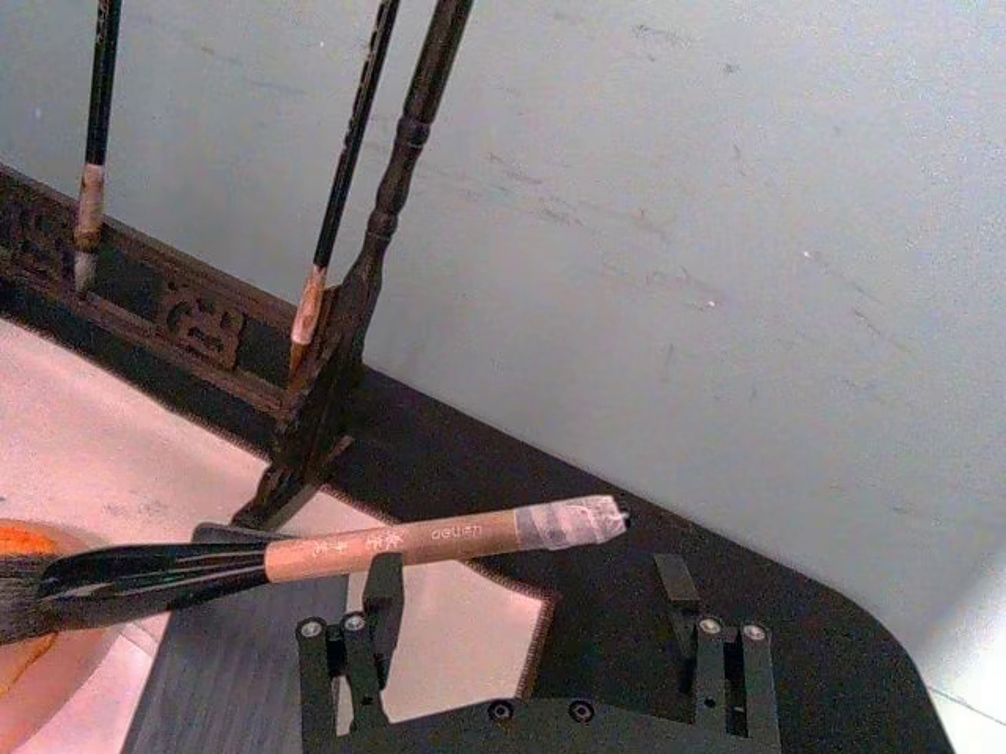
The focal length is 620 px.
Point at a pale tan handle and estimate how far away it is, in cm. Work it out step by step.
Pixel: (591, 519)
Endpoints: (266, 567), (623, 515)
Apparent span = √((623 − 266)² + (567 − 515)²) = 361 px
Real span ≈ 11.2 cm
Distance from the camera = focal length × real span / apparent span = 620 × 11.2 / 361 = 19.2 cm
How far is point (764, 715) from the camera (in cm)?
11.5
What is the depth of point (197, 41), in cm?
44.2
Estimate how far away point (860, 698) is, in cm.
36.3
